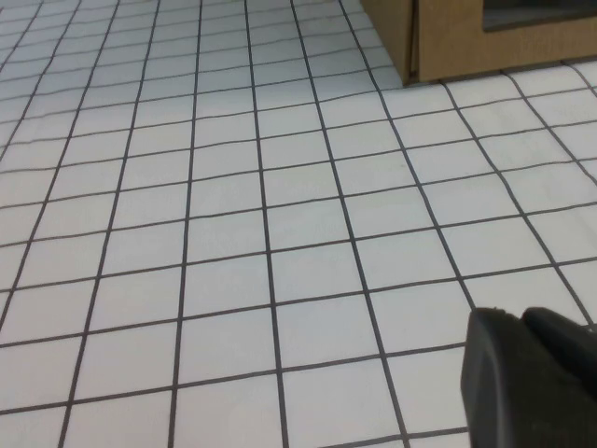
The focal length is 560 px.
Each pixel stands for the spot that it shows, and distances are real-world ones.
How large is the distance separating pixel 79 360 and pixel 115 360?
0.018m

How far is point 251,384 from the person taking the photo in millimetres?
250

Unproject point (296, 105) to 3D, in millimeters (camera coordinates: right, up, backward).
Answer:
(3, 94, -419)

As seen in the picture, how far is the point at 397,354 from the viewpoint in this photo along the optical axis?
253mm

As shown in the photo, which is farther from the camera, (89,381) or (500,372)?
(89,381)

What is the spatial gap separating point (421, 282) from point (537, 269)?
56 mm

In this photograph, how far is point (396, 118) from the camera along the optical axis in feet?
1.284

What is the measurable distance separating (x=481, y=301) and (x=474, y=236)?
0.145 feet

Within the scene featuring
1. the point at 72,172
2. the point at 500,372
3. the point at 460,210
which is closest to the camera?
the point at 500,372

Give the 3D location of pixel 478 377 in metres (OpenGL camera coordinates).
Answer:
(0.034, -0.027, -0.104)

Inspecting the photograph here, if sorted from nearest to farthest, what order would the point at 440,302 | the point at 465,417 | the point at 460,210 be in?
1. the point at 465,417
2. the point at 440,302
3. the point at 460,210

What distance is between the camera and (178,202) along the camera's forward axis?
349 millimetres

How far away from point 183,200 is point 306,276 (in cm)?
10.5

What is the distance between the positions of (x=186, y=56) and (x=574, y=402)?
0.477 meters

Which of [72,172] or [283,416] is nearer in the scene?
[283,416]

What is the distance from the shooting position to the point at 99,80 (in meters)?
0.485

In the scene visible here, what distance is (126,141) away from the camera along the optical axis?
1.340 ft

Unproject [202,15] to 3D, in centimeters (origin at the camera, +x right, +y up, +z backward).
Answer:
(-8.9, 21.6, -56.8)

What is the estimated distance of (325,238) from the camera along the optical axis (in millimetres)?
311

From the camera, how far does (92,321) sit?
28.7cm

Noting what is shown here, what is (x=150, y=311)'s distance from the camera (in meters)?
0.287

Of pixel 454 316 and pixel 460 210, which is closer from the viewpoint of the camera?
pixel 454 316

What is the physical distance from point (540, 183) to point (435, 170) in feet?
0.193
